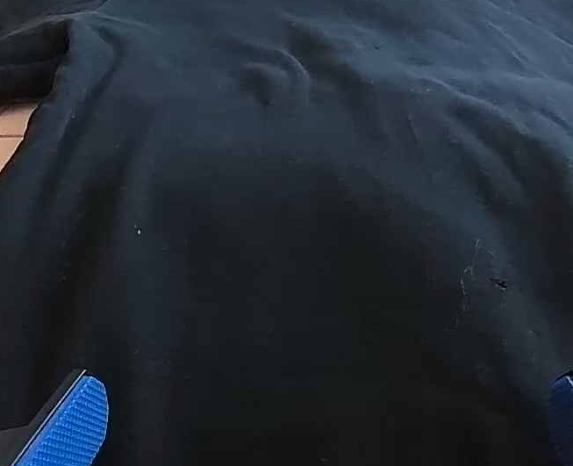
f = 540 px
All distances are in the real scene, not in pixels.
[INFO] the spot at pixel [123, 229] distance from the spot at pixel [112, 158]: 1.2 inches
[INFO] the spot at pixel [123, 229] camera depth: 6.8 inches
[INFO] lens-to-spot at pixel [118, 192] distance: 7.1 inches
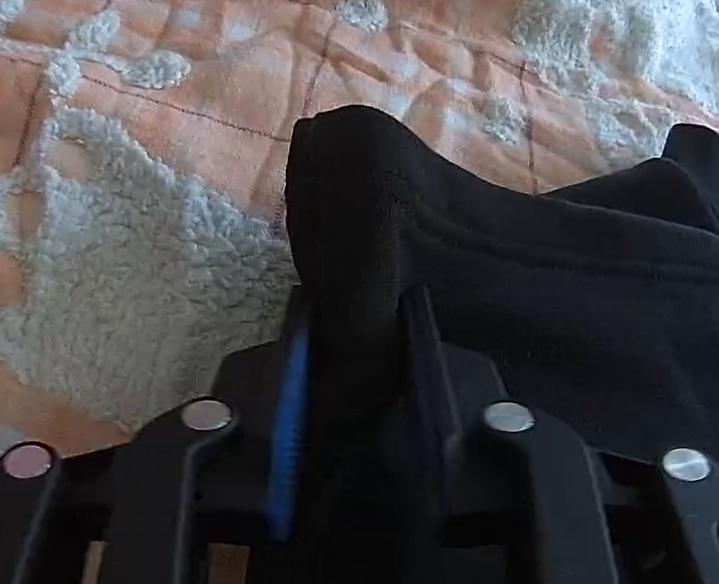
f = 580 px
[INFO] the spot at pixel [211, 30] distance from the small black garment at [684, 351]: 6.8 inches
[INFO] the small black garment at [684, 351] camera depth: 5.1 inches
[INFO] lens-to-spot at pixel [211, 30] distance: 6.9 inches
